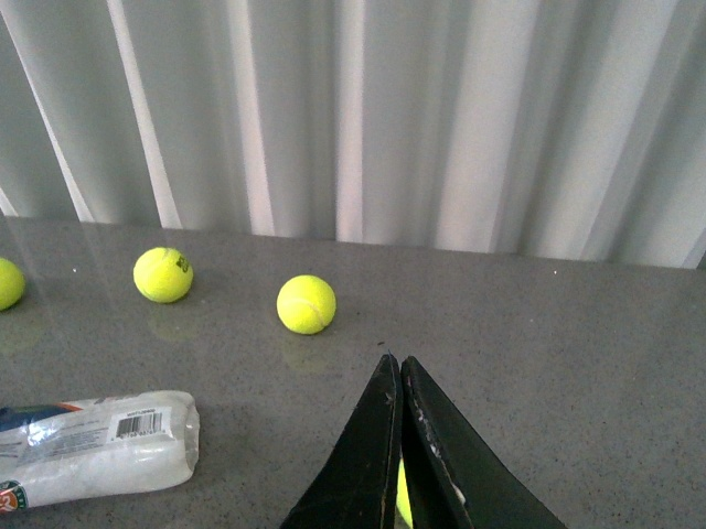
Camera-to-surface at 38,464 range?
31.3 cm
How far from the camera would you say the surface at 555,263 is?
66.0 cm
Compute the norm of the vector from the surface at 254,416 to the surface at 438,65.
47.8 cm
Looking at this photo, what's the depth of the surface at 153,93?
59.1 cm
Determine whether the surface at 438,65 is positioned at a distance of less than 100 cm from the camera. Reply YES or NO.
YES
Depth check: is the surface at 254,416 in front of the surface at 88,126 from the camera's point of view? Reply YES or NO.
YES
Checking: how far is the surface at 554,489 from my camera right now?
36.2 cm
